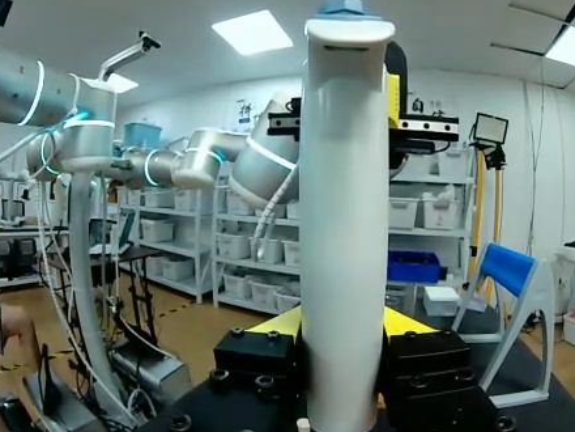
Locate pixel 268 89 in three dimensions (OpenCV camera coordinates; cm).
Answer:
(-27.8, -150.0, 308.0)

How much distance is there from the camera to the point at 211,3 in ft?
5.598

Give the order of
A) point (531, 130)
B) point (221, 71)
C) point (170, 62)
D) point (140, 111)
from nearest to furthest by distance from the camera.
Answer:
point (531, 130) → point (170, 62) → point (221, 71) → point (140, 111)

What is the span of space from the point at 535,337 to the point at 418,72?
2.913 m

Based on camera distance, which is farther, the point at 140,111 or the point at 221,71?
the point at 140,111

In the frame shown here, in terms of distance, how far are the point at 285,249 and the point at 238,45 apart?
202.7cm

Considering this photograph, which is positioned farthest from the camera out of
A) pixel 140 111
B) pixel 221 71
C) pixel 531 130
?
pixel 140 111

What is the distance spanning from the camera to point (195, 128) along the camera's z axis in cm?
350.9

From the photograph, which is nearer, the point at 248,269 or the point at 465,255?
the point at 465,255

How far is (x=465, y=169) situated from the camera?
1.788 m

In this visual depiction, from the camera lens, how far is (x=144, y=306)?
225.9cm

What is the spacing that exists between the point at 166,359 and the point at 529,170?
3314mm

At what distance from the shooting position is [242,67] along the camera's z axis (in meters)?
2.907

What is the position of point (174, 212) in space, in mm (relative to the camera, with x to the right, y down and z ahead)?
(-1261, -27, 2879)

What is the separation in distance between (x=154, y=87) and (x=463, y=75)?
405.9 cm

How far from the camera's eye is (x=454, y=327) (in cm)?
56.1

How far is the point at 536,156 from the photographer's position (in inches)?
74.71

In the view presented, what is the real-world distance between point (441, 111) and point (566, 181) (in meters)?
1.645

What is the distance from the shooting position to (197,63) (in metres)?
2.800

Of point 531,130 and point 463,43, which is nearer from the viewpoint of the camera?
point 463,43

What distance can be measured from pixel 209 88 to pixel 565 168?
4541mm

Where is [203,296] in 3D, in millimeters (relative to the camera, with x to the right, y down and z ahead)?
(-1004, 916, 3008)

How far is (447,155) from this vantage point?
1.852 m
